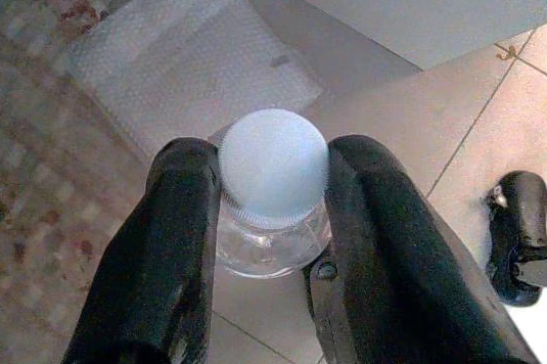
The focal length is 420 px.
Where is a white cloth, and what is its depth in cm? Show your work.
Position in the image: (188, 59)
Opposite edges: (121, 132), (260, 17)
Apparent size = sqrt((260 - 121)^2 + (132 - 17)^2) = 180 px
Physical size: about 28.0 cm
Distance from the camera = focal length * physical size / apparent size = 420 * 28.0 / 180 = 65.3 cm
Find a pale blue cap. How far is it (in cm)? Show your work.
Position in the image: (274, 164)
Opposite edges: (274, 109), (274, 228)
Apparent size = 228 - 109 = 119 px
Physical size: about 2.8 cm
Distance from the camera = focal length * physical size / apparent size = 420 * 2.8 / 119 = 9.9 cm
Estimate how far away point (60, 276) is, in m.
0.680
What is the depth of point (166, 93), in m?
0.652
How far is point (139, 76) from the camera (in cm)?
65.6
